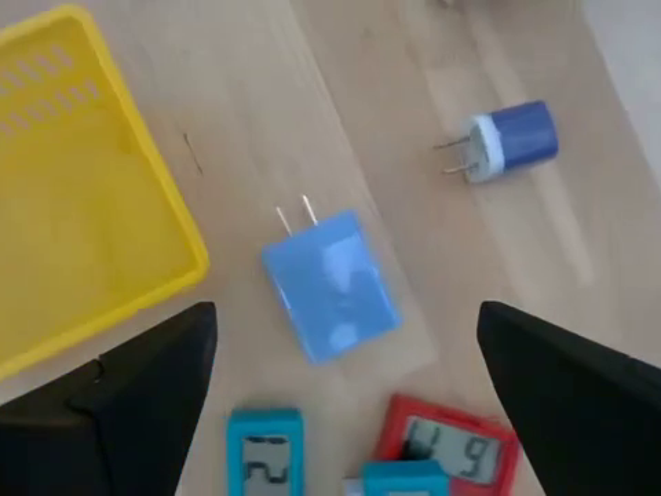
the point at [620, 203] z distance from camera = 23.5 cm
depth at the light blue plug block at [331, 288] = 19.5 cm
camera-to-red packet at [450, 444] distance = 21.1 cm
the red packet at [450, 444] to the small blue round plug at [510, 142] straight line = 14.1 cm
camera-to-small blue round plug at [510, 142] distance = 20.1 cm
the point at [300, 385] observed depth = 21.7 cm
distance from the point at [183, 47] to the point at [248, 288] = 12.4 cm
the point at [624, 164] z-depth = 23.6 cm
